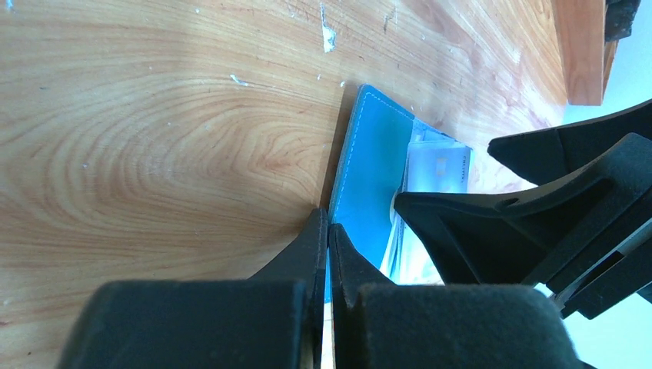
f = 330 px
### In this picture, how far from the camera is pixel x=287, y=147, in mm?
132 mm

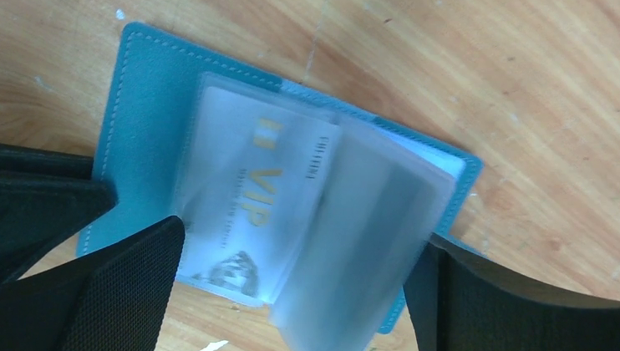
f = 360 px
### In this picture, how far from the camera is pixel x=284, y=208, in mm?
149 mm

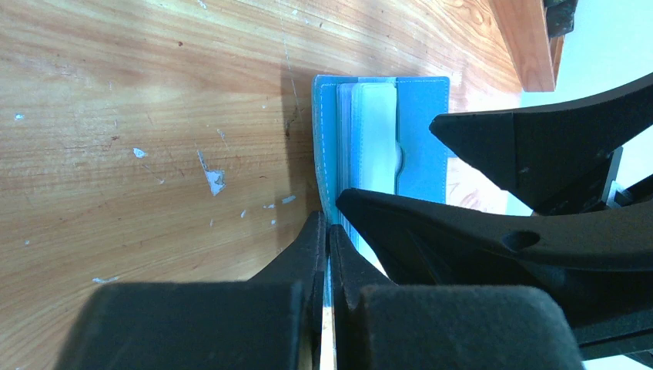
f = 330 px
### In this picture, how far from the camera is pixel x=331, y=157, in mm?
144 mm

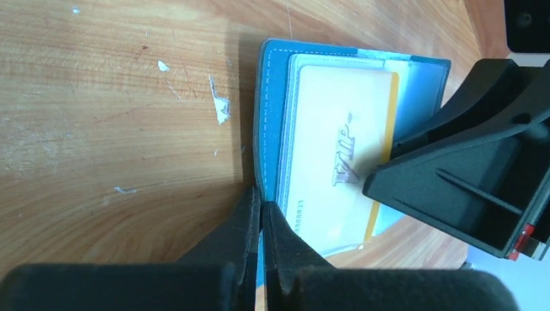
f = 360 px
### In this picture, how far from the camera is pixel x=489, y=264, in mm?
710 mm

